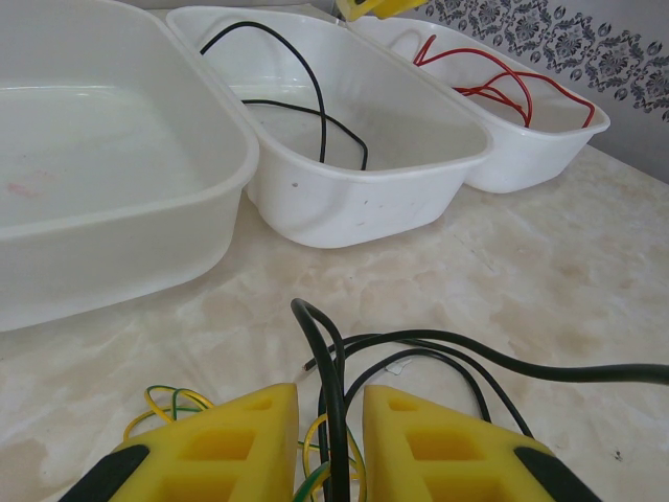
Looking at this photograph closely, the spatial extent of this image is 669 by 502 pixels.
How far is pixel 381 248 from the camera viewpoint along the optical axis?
10.34 inches

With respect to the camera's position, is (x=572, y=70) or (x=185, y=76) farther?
(x=572, y=70)

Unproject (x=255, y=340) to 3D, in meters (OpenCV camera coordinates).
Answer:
(-0.034, 0.041, 0.195)

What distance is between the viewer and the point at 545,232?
0.320 meters

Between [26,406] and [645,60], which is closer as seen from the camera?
[26,406]

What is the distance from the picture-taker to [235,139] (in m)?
0.207

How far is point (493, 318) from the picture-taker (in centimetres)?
24.0

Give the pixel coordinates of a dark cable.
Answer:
[339,367]

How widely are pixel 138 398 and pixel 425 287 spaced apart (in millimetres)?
163

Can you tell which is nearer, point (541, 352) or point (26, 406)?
point (26, 406)

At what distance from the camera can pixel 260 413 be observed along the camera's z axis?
0.075 m

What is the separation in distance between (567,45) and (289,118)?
1.376 ft

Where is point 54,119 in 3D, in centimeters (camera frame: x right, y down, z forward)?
(-18.7, -9.2, 27.8)

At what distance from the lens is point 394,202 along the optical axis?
227 mm

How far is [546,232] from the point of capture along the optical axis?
32.0cm

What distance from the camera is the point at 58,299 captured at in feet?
0.533

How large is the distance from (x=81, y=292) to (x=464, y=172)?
20.6cm

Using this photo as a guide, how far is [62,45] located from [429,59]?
13.88 inches
